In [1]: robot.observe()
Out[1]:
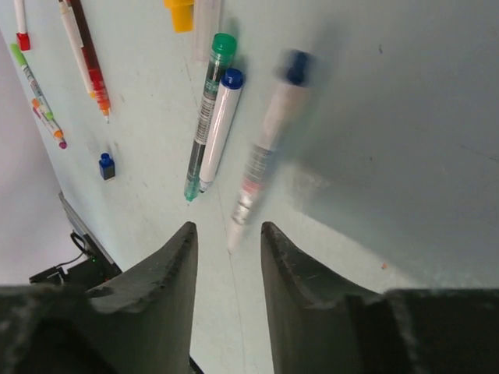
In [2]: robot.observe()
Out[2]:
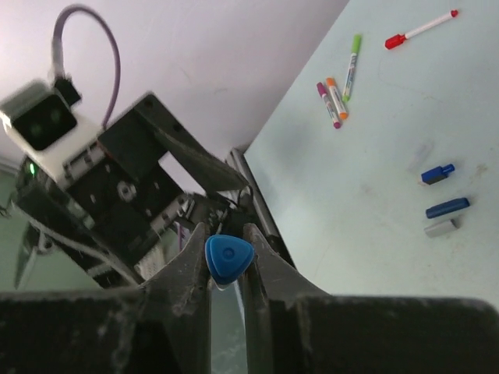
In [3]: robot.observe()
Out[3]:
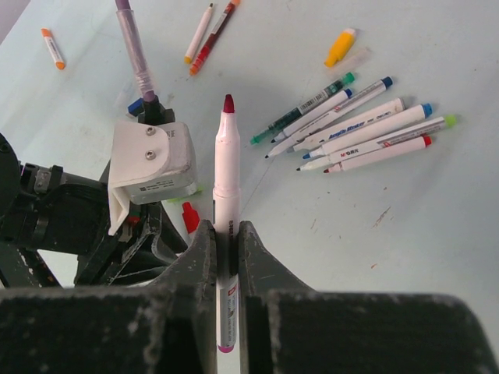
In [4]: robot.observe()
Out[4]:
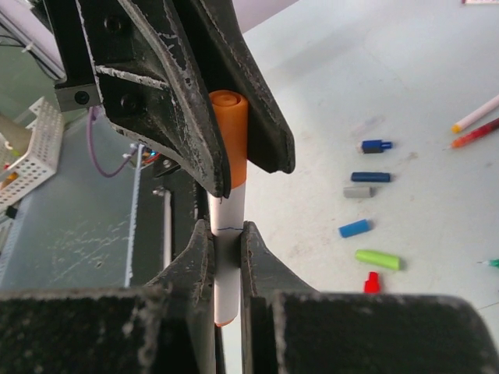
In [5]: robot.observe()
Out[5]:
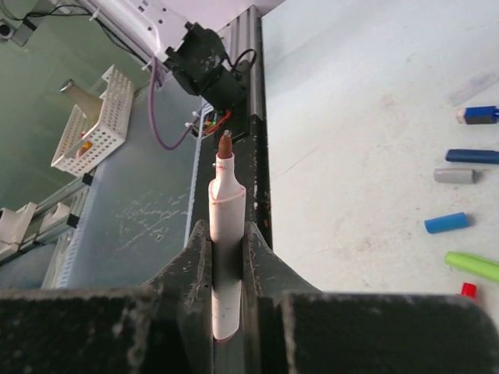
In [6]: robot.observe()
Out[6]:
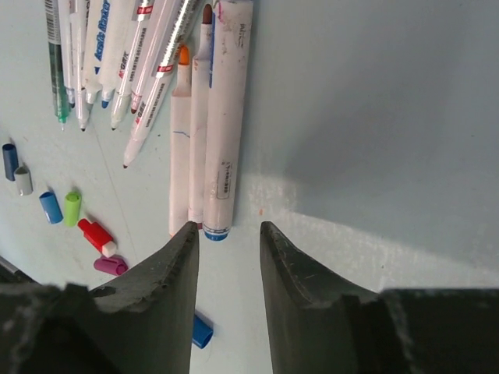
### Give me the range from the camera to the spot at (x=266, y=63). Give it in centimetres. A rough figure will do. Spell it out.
Thirteen centimetres.

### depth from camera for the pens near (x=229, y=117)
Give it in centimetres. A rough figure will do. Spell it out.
Fourteen centimetres.

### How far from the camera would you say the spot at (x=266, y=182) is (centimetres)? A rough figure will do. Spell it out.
Sixteen centimetres.

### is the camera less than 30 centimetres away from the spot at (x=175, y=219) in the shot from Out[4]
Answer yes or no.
No.

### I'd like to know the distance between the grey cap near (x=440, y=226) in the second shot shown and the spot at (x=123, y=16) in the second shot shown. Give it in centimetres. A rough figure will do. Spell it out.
Seventy-one centimetres.

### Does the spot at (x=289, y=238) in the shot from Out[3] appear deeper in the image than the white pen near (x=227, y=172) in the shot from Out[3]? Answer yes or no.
Yes.

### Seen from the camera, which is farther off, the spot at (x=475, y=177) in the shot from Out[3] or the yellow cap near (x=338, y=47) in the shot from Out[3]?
The yellow cap near (x=338, y=47) in the shot from Out[3].

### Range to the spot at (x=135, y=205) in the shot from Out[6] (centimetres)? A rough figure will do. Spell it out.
Twenty-three centimetres.

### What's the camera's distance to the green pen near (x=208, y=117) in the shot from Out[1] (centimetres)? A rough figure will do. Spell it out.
Seventeen centimetres.

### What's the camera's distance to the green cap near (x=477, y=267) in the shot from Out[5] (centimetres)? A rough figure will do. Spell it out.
Twenty-six centimetres.

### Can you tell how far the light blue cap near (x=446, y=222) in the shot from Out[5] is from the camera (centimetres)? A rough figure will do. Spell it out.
Twenty-nine centimetres.

